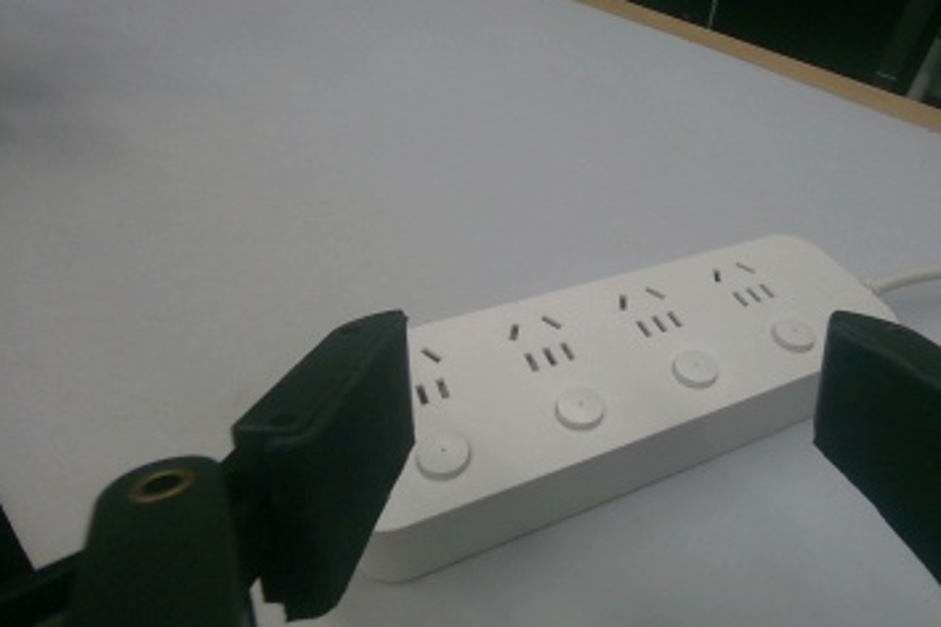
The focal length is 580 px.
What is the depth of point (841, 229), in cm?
30.0
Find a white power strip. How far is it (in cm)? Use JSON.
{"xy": [594, 383], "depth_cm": 17.8}
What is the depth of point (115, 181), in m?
0.288
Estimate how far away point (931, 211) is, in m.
0.320
